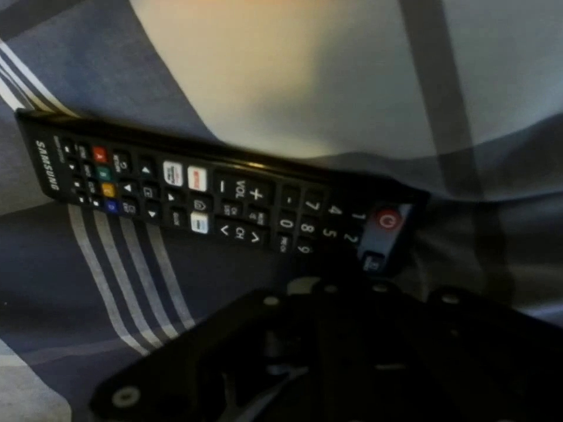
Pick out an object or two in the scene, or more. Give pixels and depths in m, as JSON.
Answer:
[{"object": "black Samsung remote", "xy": [224, 197], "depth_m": 0.152}]

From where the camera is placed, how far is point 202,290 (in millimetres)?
182

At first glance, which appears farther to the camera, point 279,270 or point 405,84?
point 279,270

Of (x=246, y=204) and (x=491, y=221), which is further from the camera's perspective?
(x=246, y=204)

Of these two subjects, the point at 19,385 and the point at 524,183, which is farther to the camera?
the point at 19,385

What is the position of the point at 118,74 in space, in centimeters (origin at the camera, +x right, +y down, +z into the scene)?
(-5.8, -4.9, 15.0)

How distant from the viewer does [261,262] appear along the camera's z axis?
16.9 centimetres

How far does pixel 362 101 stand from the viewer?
0.119m

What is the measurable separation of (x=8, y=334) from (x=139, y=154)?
0.441 ft

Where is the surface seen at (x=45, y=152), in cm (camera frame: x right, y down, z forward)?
(-9.7, -2.4, 17.2)

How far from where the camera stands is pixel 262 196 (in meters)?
0.147

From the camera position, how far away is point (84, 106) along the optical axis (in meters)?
0.164

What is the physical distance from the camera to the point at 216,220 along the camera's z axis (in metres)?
0.158

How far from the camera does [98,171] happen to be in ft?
0.550

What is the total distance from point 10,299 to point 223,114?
6.10 inches

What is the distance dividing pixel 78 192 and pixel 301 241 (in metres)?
0.098

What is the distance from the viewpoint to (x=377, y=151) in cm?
12.4

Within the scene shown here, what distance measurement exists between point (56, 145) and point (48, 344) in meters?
0.107
